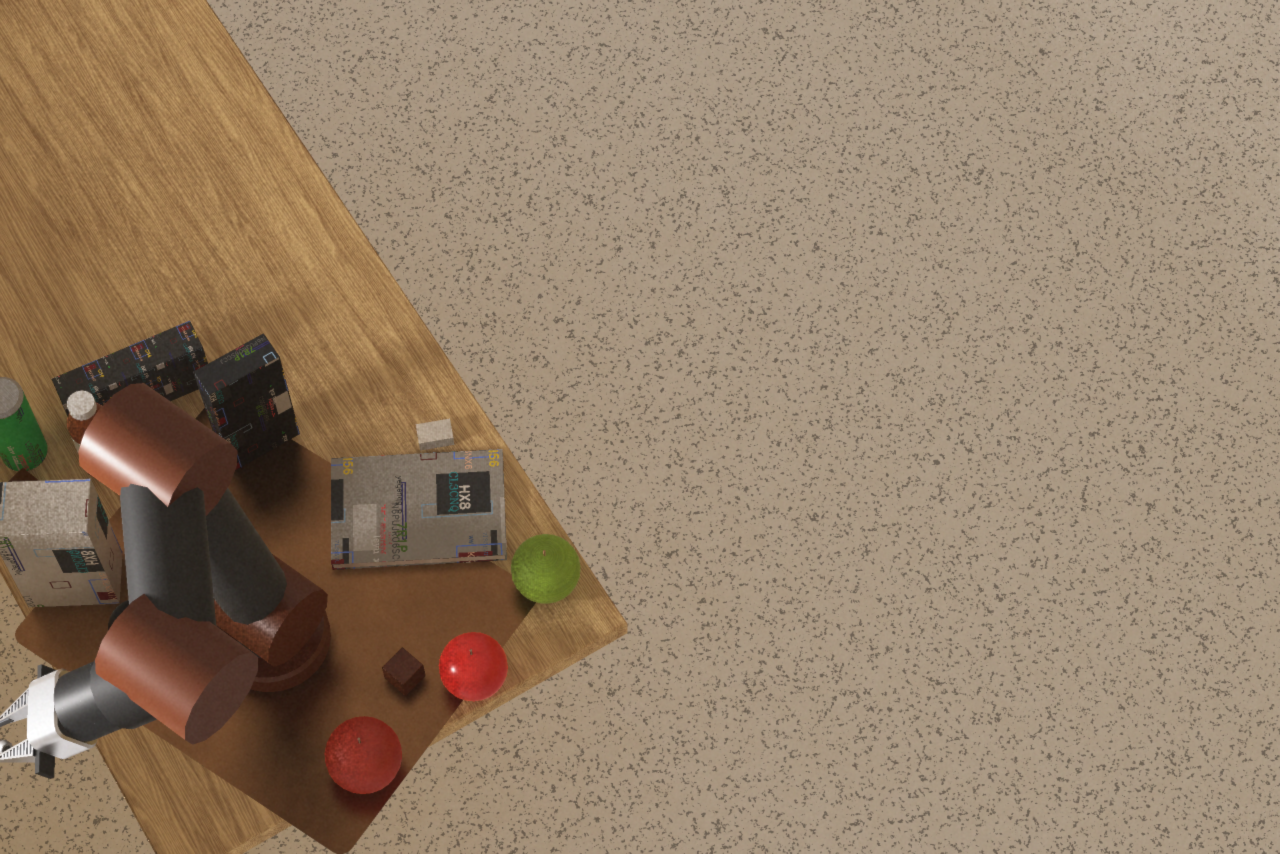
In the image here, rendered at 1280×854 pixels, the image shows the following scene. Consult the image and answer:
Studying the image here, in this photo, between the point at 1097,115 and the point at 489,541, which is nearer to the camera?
the point at 489,541

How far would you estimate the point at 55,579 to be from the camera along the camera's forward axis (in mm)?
2714

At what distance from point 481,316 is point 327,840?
46.95 inches

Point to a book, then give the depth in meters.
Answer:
(417, 509), 2.815 meters

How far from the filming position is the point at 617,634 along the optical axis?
2.775 meters

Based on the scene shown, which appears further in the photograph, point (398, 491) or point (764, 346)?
point (764, 346)

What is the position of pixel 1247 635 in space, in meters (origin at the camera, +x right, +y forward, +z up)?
(0.831, 3.430, -0.285)

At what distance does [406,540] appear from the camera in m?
2.796

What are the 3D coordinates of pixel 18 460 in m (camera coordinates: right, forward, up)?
(-0.701, 2.826, -0.038)

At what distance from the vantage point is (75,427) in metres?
2.757

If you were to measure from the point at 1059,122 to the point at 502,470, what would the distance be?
4.512ft

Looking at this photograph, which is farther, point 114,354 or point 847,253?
point 847,253

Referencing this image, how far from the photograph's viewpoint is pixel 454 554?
2788 mm

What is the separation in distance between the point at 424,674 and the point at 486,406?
924 mm

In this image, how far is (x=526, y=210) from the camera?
376.1 cm

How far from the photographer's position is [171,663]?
2165 millimetres

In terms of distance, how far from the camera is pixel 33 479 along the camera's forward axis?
283.1 cm

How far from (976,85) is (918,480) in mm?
695
